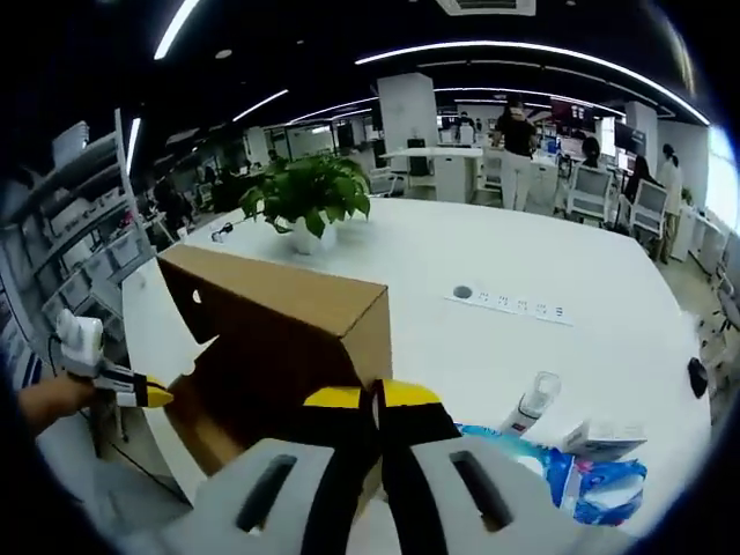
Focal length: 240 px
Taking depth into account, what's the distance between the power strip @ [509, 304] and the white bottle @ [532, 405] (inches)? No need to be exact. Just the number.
11
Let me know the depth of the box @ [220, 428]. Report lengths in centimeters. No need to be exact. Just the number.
26
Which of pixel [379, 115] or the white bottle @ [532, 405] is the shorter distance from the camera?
white bottle @ [532, 405]
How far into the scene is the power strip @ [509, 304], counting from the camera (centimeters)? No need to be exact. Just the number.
42
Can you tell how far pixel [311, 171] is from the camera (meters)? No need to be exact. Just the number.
0.55
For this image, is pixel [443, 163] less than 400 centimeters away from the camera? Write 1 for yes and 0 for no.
1
